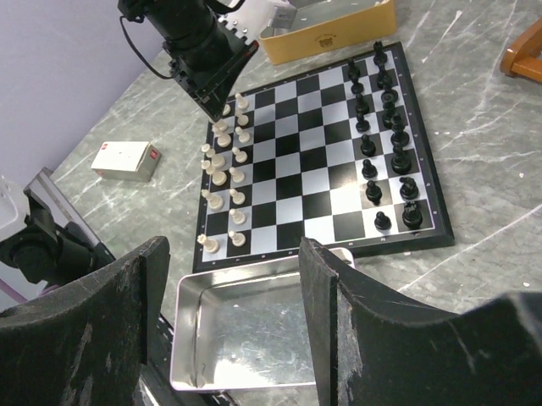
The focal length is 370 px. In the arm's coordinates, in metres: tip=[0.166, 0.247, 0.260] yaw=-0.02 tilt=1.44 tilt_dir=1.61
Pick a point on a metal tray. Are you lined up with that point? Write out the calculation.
Metal tray: at (241, 346)
Spot straight below the gripper: (353, 351)
Offset right in the picture ≈ -0.114 m
Offset up in the picture ≈ 0.013 m
Picture right, in the arm's axes = (cos(yaw), sin(yaw)) = (cos(-0.02), sin(-0.02)) = (1.000, -0.020)
Picture up, in the arm's axes = (-sin(yaw), cos(yaw)) = (0.020, 1.000)
Move = offset right × picture right + offset up × picture up = -0.114 × (1.000, -0.020) + 0.013 × (0.020, 1.000) = (-0.114, 0.015) m
Target = tip + move = (0.166, 0.247) + (-0.114, 0.015) = (0.052, 0.262) m
Distance to move = √((-0.114)² + 0.015²) = 0.115 m
Lined up (within 0.02 m)? 0.115 ≥ 0.02, so no
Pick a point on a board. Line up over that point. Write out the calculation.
Board: at (304, 185)
Spot straight below the gripper: (353, 351)
Offset right in the picture ≈ -0.027 m
Offset up in the picture ≈ 0.182 m
Picture right, in the arm's axes = (cos(yaw), sin(yaw)) = (cos(-0.02), sin(-0.02)) = (1.000, -0.020)
Picture up, in the arm's axes = (-sin(yaw), cos(yaw)) = (0.020, 1.000)
Move = offset right × picture right + offset up × picture up = -0.027 × (1.000, -0.020) + 0.182 × (0.020, 1.000) = (-0.023, 0.183) m
Target = tip + move = (0.166, 0.247) + (-0.023, 0.183) = (0.143, 0.430) m
Distance to move = √((-0.023)² + 0.183²) = 0.184 m
Lined up before moving (within 0.02 m)? 0.184 ≥ 0.02, so no
